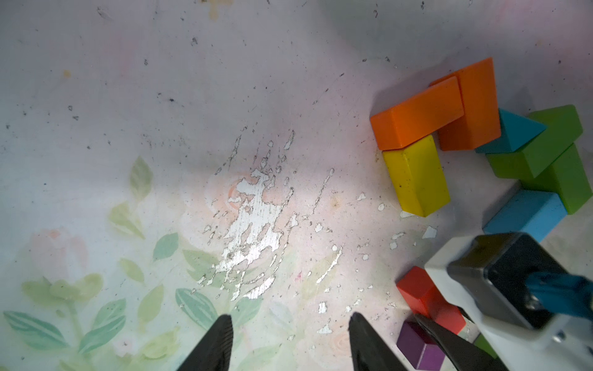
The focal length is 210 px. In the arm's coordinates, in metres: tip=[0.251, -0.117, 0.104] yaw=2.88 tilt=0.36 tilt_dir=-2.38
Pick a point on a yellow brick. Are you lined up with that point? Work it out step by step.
Yellow brick: pixel (416, 176)
Where the gripper would land: (271, 237)
Error right in the picture ≈ 0.115 m
Error up in the picture ≈ 0.051 m
Picture right, in the arm's axes = (cos(yaw), sin(yaw)) = (cos(2.88), sin(2.88)) = (-0.966, 0.259)
Picture up, in the arm's axes = (-sin(yaw), cos(yaw)) = (-0.259, -0.966)
Move = error right * picture right + error up * picture up = 0.115 * (-0.966, 0.259) + 0.051 * (-0.259, -0.966) = (-0.124, -0.019) m
Target = tip + move = (0.251, -0.117) + (-0.124, -0.019) = (0.127, -0.136) m
Distance to move = sqrt((-0.124)^2 + (-0.019)^2) = 0.125 m
Lined up (within 0.02 m)? 0.125 >= 0.02, so no
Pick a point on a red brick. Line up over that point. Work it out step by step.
Red brick: pixel (423, 295)
Where the gripper would land: (271, 237)
Error right in the picture ≈ 0.136 m
Error up in the picture ≈ -0.051 m
Picture right, in the arm's axes = (cos(yaw), sin(yaw)) = (cos(2.88), sin(2.88)) = (-0.966, 0.259)
Picture up, in the arm's axes = (-sin(yaw), cos(yaw)) = (-0.259, -0.966)
Move = error right * picture right + error up * picture up = 0.136 * (-0.966, 0.259) + (-0.051) * (-0.259, -0.966) = (-0.118, 0.084) m
Target = tip + move = (0.251, -0.117) + (-0.118, 0.084) = (0.133, -0.033) m
Distance to move = sqrt((-0.118)^2 + 0.084^2) = 0.145 m
Lined up to begin with (within 0.02 m)? 0.145 >= 0.02, so no
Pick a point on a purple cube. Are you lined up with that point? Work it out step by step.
Purple cube: pixel (417, 350)
Where the gripper would land: (271, 237)
Error right in the picture ≈ 0.140 m
Error up in the picture ≈ -0.109 m
Picture right, in the arm's axes = (cos(yaw), sin(yaw)) = (cos(2.88), sin(2.88)) = (-0.966, 0.259)
Picture up, in the arm's axes = (-sin(yaw), cos(yaw)) = (-0.259, -0.966)
Move = error right * picture right + error up * picture up = 0.140 * (-0.966, 0.259) + (-0.109) * (-0.259, -0.966) = (-0.107, 0.142) m
Target = tip + move = (0.251, -0.117) + (-0.107, 0.142) = (0.144, 0.025) m
Distance to move = sqrt((-0.107)^2 + 0.142^2) = 0.178 m
Lined up (within 0.02 m)? 0.178 >= 0.02, so no
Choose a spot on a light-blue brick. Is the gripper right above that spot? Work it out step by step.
Light-blue brick: pixel (526, 211)
Where the gripper would land: (271, 237)
Error right in the picture ≈ 0.246 m
Error up in the picture ≈ 0.017 m
Picture right, in the arm's axes = (cos(yaw), sin(yaw)) = (cos(2.88), sin(2.88)) = (-0.966, 0.259)
Picture up, in the arm's axes = (-sin(yaw), cos(yaw)) = (-0.259, -0.966)
Move = error right * picture right + error up * picture up = 0.246 * (-0.966, 0.259) + 0.017 * (-0.259, -0.966) = (-0.242, 0.047) m
Target = tip + move = (0.251, -0.117) + (-0.242, 0.047) = (0.009, -0.070) m
Distance to move = sqrt((-0.242)^2 + 0.047^2) = 0.247 m
Lined up (within 0.02 m)? 0.247 >= 0.02, so no
